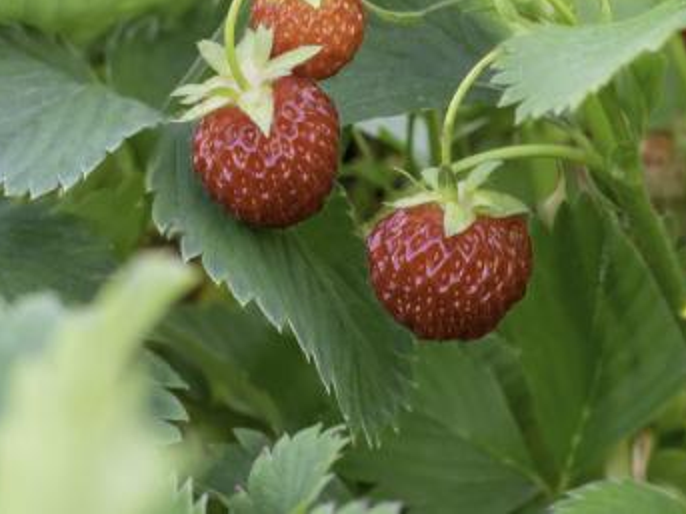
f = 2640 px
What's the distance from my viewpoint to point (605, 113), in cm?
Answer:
47.6 cm
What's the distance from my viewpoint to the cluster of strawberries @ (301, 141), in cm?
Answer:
46.6 cm
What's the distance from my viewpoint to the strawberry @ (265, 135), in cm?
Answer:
46.0 cm
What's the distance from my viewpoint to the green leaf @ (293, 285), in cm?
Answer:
48.2 cm
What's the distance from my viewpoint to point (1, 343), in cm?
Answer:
31.4 cm
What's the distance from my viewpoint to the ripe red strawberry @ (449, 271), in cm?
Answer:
46.3 cm
